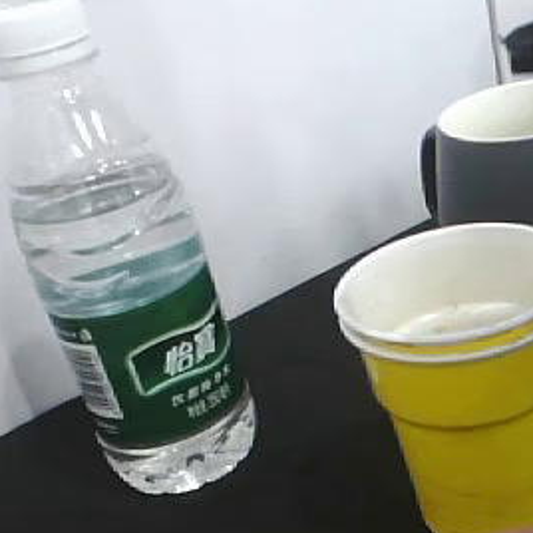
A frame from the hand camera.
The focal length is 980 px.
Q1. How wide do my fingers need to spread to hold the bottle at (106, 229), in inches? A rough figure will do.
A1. 2 in

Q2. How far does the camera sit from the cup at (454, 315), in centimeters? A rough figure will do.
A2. 32 cm

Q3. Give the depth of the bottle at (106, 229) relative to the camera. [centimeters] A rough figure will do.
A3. 32 cm

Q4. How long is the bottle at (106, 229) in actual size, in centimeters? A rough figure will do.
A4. 17 cm

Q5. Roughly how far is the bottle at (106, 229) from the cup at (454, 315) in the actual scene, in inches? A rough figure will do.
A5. 5 in

